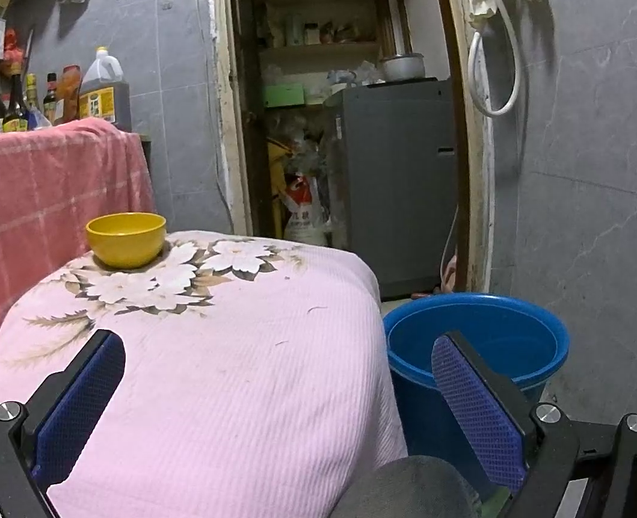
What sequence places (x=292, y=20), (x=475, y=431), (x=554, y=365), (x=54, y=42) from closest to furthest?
(x=475, y=431) < (x=554, y=365) < (x=54, y=42) < (x=292, y=20)

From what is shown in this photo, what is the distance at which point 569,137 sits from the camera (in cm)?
68.9

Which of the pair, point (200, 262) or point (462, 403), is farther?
point (200, 262)

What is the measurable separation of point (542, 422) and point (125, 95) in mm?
963

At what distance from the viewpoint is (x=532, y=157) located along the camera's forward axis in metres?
0.87

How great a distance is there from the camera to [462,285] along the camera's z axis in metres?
1.15

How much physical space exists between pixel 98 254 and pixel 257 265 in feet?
0.83

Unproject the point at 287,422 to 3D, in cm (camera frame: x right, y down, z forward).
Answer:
(-2.0, 11.9, 25.2)

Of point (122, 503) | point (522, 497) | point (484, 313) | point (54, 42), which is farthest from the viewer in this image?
point (54, 42)

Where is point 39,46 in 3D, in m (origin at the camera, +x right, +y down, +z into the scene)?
(-0.858, -0.656, 0.764)

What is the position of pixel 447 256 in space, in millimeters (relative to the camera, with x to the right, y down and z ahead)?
(510, -3, 1400)

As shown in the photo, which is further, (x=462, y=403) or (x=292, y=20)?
(x=292, y=20)

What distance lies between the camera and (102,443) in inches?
7.86

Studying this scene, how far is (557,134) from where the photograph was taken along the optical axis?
2.402ft

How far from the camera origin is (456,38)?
0.89 meters

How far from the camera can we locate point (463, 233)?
1118mm

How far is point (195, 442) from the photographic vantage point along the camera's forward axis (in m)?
0.22

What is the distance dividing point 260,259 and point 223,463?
35.5cm

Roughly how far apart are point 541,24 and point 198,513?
1067 millimetres

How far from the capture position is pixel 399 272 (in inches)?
56.81

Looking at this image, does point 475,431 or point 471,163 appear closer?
point 475,431

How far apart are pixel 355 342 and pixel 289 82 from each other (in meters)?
2.04

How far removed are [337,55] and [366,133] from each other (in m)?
1.08
